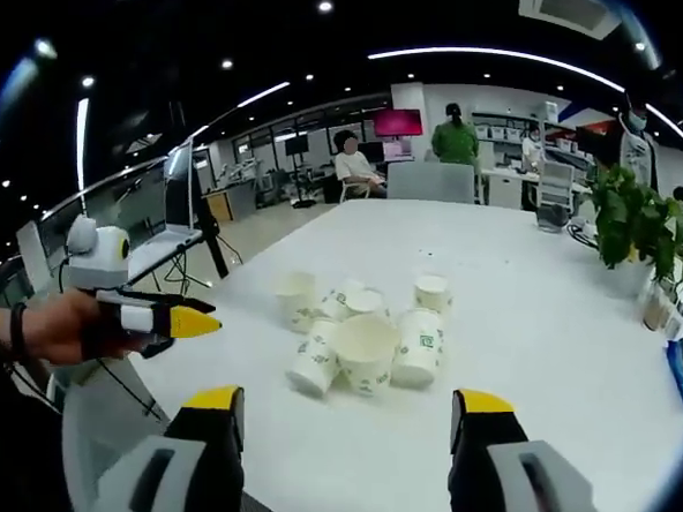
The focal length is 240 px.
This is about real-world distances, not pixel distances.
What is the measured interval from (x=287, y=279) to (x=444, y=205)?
34.25 inches

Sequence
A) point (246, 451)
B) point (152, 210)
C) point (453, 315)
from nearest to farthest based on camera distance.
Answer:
1. point (246, 451)
2. point (453, 315)
3. point (152, 210)

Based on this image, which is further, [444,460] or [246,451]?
[246,451]

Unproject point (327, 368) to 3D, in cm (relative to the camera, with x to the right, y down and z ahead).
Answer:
(-1.8, 13.5, 26.9)

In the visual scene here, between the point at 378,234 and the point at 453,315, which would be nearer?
the point at 453,315

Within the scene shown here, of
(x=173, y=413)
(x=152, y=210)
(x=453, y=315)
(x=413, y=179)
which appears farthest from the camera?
(x=152, y=210)

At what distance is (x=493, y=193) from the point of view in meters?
2.260

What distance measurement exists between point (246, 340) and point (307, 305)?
0.137 m

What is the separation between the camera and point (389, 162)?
9.231ft

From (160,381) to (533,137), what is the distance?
15.389ft

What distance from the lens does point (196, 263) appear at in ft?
9.548

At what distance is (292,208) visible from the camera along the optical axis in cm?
466.0

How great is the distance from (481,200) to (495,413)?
2879 mm

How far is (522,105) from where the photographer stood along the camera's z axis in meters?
3.031

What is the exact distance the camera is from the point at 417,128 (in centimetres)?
258.9

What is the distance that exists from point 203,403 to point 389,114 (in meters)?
3.103

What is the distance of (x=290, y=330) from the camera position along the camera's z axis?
0.402 metres

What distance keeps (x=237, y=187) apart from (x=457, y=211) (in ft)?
14.798

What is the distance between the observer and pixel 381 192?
2294mm

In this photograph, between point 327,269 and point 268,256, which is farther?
point 268,256

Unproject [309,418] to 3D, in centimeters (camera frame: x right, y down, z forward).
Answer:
(-3.9, 19.4, 24.4)

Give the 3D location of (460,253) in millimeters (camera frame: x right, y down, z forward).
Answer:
(311, -12, 581)

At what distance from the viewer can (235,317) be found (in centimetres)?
45.6
